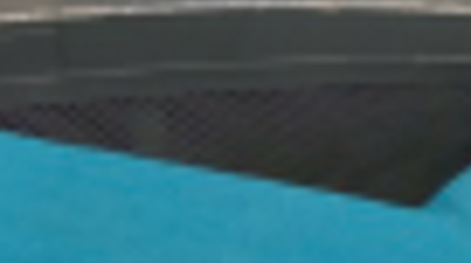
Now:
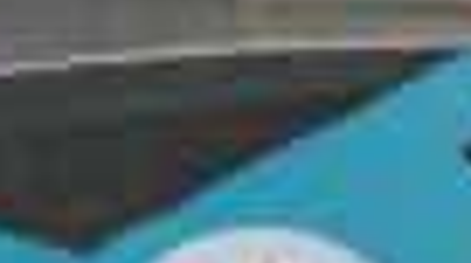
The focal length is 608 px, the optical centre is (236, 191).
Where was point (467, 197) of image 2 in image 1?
out of view
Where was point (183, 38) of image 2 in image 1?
out of view
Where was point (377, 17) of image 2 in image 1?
out of view
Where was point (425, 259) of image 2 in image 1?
out of view
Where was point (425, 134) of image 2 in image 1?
out of view
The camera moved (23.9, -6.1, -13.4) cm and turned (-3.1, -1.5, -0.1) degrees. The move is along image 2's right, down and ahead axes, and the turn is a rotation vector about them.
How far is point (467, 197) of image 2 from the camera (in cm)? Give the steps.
Match in image 1: out of view, so can't triangulate
Depth by eye: about 54.2 cm
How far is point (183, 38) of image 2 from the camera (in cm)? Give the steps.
Match in image 1: out of view, so can't triangulate
Depth by eye: about 76.4 cm
